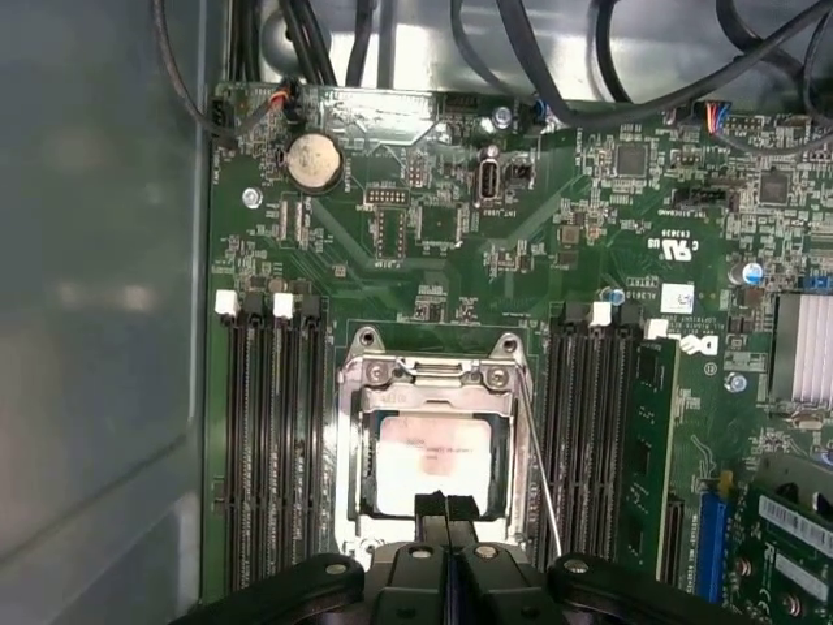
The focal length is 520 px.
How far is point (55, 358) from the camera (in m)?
0.119
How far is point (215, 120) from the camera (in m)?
0.191
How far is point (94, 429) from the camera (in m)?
0.135
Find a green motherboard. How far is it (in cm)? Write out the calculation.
Pixel: (444, 222)
Edges: (207, 343), (772, 347)
Span in pixels = √((772 - 207)² + (347 - 343)²) = 565 px
True span ≈ 22.7 cm
Distance from the camera = focal length · true span / span in pixels = 520 · 22.7 / 565 = 20.9 cm
